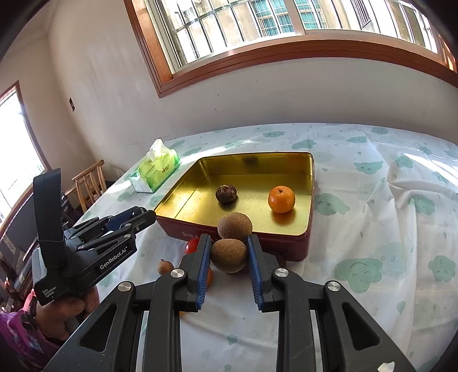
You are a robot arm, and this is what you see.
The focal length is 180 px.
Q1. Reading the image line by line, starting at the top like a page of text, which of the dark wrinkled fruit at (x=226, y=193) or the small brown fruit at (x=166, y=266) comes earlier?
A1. the dark wrinkled fruit

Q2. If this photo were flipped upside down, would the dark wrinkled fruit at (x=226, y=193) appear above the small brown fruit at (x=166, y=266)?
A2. no

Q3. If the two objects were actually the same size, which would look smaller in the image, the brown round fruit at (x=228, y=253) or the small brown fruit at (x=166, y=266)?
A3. the small brown fruit

